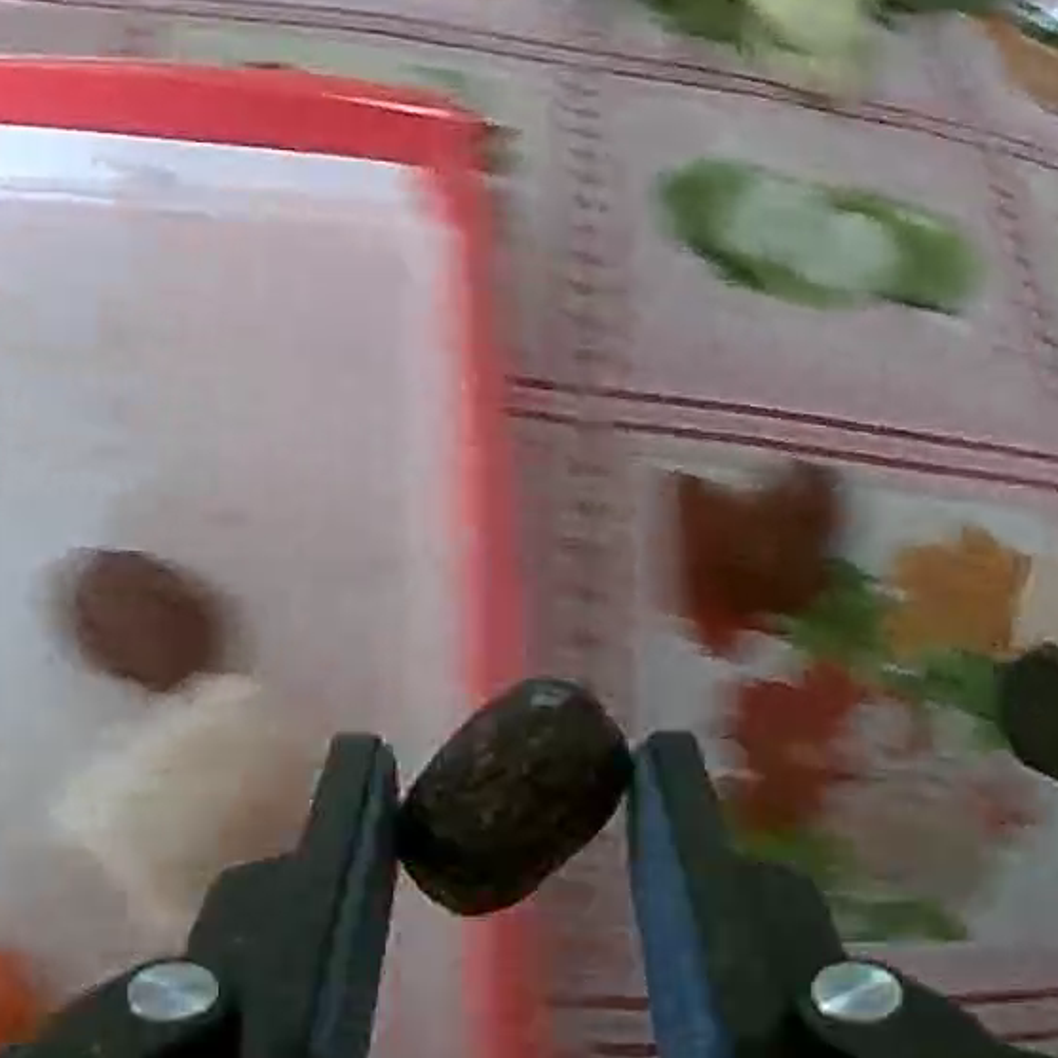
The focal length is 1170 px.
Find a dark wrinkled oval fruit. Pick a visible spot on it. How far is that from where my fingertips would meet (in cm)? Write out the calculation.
Where the fingertips would meet: pixel (505, 770), depth ≈ 13.1 cm
Dark wrinkled oval fruit: pixel (519, 798), depth ≈ 11.4 cm
Ahead = object depth − fingertip depth = 11.4 − 13.1 = -1.7 cm
Right of the fingertips ≈ 0.1 cm
Down from the fingertips ≈ -0.1 cm
Straight-line distance = √(ahead² + right² + down²) = √((-1.7)² + 0.1² + (-0.1)²) = 1.7 cm
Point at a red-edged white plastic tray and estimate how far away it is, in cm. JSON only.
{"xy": [69, 95], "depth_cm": 23.4}
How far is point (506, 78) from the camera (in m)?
0.300
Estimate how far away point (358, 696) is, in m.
0.193
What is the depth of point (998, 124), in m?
0.331
